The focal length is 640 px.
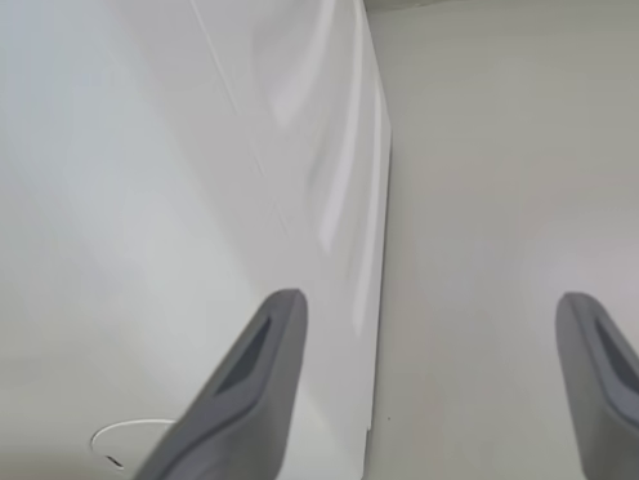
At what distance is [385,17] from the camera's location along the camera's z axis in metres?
0.860

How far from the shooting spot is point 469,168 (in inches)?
24.33

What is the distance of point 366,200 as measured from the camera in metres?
0.503

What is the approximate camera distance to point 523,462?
40.7 cm

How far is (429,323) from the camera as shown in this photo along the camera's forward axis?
0.504 metres

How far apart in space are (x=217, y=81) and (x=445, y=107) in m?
0.500

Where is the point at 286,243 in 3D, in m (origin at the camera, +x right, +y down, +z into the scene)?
(-0.015, 0.001, 0.297)

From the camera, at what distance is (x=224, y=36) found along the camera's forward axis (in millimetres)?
243

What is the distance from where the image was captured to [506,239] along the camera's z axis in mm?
540

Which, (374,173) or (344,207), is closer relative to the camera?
(344,207)

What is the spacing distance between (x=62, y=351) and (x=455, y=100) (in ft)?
1.690

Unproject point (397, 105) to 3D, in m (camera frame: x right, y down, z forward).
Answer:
(0.088, -0.155, 0.720)

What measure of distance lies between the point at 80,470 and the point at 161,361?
0.154m

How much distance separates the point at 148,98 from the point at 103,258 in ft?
0.273

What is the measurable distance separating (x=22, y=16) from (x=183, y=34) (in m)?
0.047

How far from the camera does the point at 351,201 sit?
17.19 inches

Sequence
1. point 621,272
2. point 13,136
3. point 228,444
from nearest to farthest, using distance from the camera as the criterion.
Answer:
point 228,444 < point 13,136 < point 621,272

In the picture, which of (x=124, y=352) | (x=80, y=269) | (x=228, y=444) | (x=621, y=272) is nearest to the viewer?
(x=228, y=444)

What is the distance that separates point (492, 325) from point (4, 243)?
0.345m

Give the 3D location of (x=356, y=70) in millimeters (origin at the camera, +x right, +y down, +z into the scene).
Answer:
(28, -135, 500)

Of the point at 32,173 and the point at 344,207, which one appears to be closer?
the point at 32,173

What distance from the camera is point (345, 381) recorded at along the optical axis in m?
0.384
